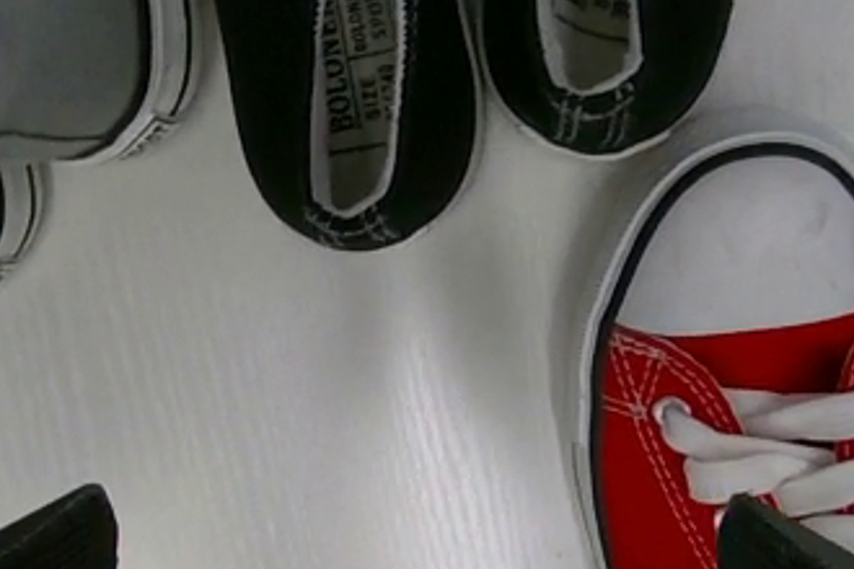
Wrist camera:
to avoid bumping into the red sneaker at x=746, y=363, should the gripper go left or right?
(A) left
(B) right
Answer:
A
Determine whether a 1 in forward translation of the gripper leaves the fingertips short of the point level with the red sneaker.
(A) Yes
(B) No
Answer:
A
